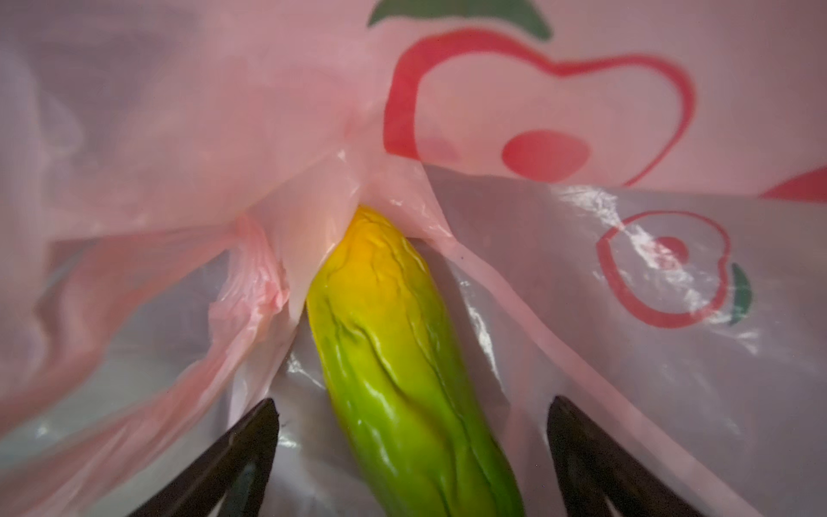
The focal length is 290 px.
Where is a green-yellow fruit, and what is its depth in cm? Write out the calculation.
Pixel: (393, 341)
Opposite edges: (332, 406), (460, 354)
Size in pixels = √((460 - 332)² + (406 - 354)²) = 138 px
True size ≈ 4.7 cm
Distance from the camera = focal length × true size / size in pixels = 290 × 4.7 / 138 = 9.9 cm
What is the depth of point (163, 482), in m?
0.11
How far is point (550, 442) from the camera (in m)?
0.09
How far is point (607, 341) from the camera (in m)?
0.14
